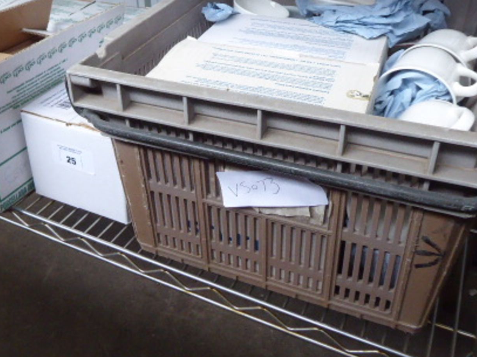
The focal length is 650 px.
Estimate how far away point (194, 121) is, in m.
0.576
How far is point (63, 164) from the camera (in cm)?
74.6
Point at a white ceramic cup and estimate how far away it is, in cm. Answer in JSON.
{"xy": [440, 70], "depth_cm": 62.5}
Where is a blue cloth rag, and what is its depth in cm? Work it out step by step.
Position in the image: (385, 13)
Edge pixels: (301, 14), (448, 8)
Apparent size = √((448 - 301)² + (14 - 8)²) = 147 px
Actual size ≈ 17.5 cm
Distance from the camera = focal length · actual size / apparent size = 650 · 17.5 / 147 = 77.4 cm
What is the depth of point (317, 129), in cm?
53.8
